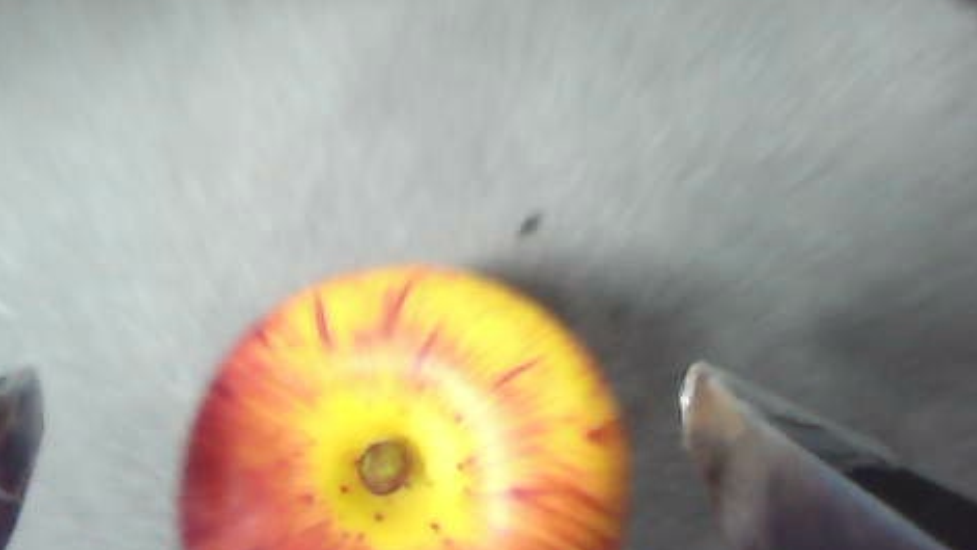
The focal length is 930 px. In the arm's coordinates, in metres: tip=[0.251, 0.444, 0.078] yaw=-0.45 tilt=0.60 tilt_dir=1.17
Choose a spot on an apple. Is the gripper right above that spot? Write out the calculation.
Apple: at (407, 463)
Where the gripper would land: (370, 391)
Gap right in the picture: about 0.005 m
Gap up in the picture: about -0.010 m
Picture right, in the arm's axes = (cos(yaw), sin(yaw)) = (cos(-0.45), sin(-0.45)) = (0.900, -0.435)
Picture up, in the arm's axes = (-sin(yaw), cos(yaw)) = (0.435, 0.900)
Move = gap right * picture right + gap up * picture up = 0.005 * (0.900, -0.435) + (-0.010) * (0.435, 0.900) = (0.000, -0.011) m
Target = tip + move = (0.251, 0.444) + (0.000, -0.011) = (0.251, 0.433) m
Length of the move = sqrt(0.000^2 + (-0.011)^2) = 0.011 m
Lined up (within 0.02 m)? 0.011 < 0.02, so yes
